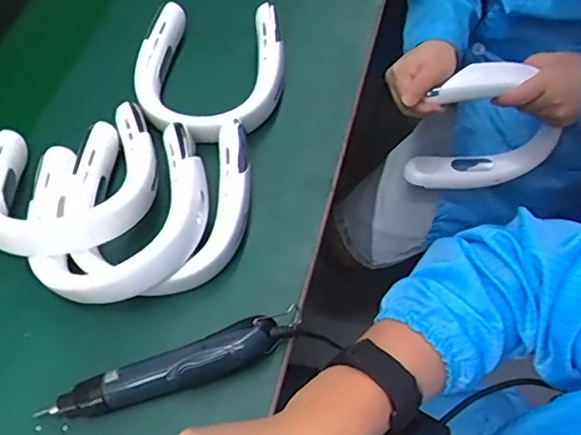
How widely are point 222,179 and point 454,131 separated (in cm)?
49.6

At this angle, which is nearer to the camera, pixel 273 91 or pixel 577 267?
pixel 577 267

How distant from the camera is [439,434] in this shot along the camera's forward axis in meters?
0.406

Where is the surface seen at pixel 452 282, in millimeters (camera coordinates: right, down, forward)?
(114, 46, 404)

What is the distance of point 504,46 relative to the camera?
0.911 m

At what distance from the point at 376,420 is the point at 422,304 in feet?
0.293

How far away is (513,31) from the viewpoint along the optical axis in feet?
2.887

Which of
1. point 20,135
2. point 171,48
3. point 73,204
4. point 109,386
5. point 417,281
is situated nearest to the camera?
point 417,281

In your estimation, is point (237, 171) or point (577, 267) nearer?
point (577, 267)

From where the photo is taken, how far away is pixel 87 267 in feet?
1.943

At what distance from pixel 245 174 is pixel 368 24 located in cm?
38.4

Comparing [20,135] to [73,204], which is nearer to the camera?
[73,204]

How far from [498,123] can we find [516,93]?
0.467 feet

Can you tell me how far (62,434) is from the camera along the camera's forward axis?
543 mm

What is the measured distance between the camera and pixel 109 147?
670mm

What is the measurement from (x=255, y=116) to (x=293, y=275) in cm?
21.1

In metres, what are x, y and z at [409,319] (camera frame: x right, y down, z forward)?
(0.083, 0.071, 0.398)

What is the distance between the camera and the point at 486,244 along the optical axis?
1.386 feet

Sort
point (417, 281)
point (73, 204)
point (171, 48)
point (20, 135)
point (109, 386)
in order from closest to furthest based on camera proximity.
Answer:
point (417, 281) < point (109, 386) < point (73, 204) < point (20, 135) < point (171, 48)

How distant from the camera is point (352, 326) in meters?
1.490

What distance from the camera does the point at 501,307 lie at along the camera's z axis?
1.304 ft

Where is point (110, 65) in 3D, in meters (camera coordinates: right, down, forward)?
(-0.236, -0.199, 0.753)

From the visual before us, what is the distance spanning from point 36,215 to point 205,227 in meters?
0.182
